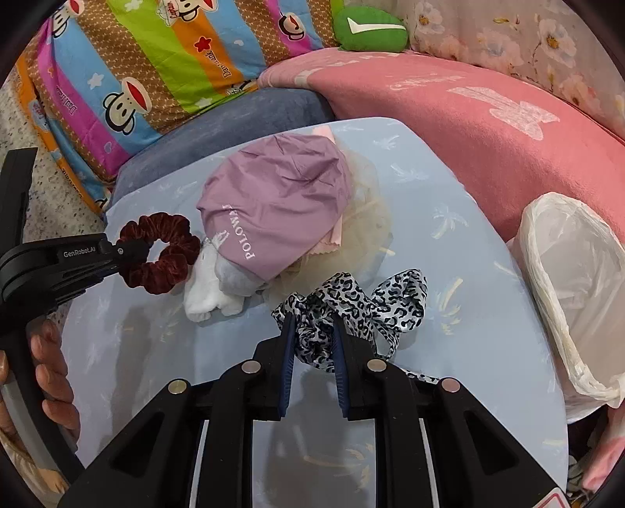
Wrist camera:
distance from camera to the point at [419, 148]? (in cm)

30.3 centimetres

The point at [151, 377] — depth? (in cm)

17.7 centimetres

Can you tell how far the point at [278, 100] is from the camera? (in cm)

60.9 centimetres

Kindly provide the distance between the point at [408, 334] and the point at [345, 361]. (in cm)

9.8 centimetres

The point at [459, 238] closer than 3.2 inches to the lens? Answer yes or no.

no

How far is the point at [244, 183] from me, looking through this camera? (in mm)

191 millimetres

